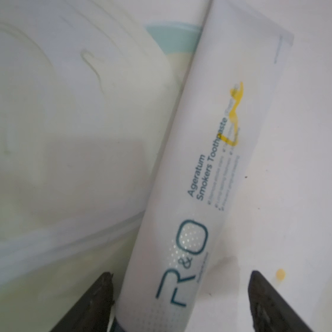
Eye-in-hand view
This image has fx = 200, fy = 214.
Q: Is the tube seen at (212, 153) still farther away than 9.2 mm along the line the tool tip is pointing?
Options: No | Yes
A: Yes
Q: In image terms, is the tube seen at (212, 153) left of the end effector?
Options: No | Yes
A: No
